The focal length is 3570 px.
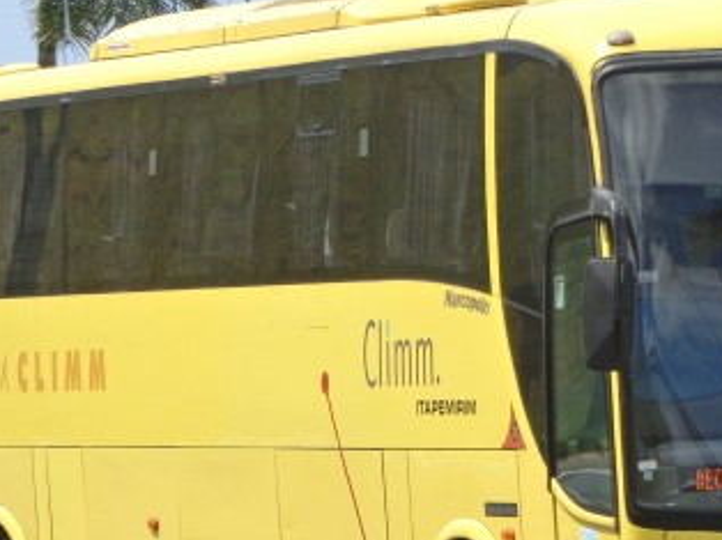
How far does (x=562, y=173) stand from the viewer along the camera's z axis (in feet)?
51.4

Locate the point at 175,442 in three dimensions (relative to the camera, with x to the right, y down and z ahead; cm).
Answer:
(-101, 94, 1952)

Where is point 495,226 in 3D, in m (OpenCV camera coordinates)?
(0.61, -0.20, 16.20)

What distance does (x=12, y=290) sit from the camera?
21392 mm

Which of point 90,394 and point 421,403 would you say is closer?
point 421,403

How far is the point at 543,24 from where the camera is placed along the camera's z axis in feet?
52.6

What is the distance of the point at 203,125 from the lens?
1919 cm

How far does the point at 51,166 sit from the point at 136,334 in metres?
1.64

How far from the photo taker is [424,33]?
17158 millimetres

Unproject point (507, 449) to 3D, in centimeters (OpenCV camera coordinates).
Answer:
(66, 81, 1603)

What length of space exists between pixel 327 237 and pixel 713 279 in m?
3.15

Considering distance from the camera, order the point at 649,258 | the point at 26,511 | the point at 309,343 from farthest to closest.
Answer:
the point at 26,511 > the point at 309,343 > the point at 649,258

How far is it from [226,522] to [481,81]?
3.56 meters

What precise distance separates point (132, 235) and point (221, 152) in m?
1.14

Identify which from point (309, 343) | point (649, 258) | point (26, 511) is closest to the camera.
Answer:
point (649, 258)

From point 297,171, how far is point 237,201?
23.8 inches

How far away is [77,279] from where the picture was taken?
67.6ft

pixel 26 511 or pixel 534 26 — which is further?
pixel 26 511

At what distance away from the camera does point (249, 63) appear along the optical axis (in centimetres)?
1879

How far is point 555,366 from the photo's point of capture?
15.6 meters

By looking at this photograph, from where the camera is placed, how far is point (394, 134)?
681 inches

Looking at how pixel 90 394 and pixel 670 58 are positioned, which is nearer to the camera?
pixel 670 58

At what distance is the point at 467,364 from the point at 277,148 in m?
2.45
